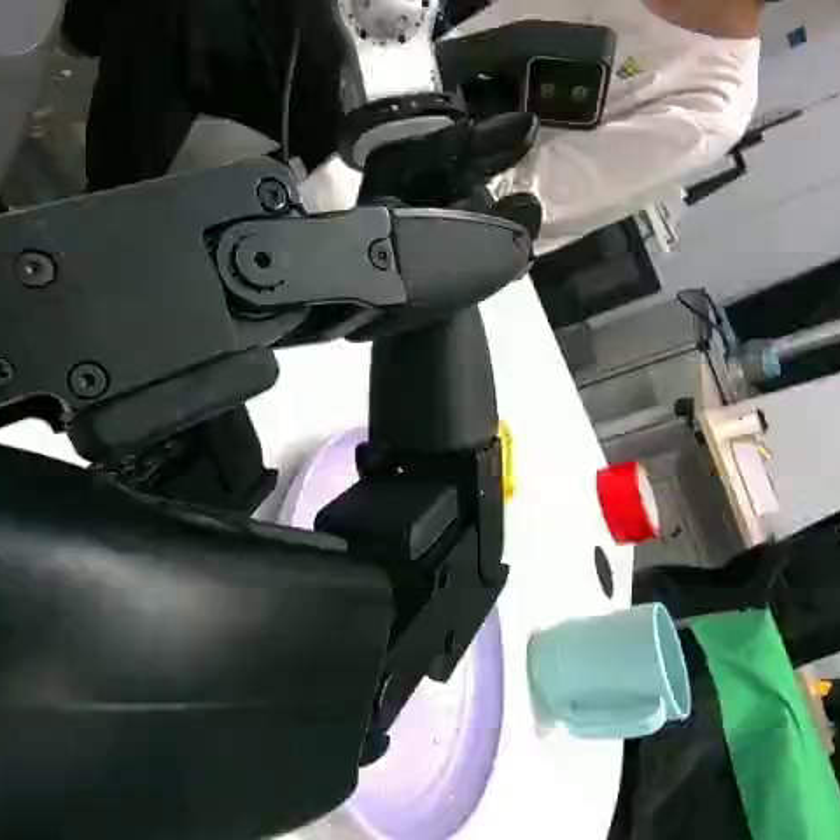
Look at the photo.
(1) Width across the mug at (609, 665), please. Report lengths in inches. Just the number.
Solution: 4.4
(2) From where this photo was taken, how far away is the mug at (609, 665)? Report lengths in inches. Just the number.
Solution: 18.2
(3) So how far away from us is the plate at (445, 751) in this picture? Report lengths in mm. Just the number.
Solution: 346
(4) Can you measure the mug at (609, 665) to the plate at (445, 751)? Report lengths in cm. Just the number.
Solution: 16.8
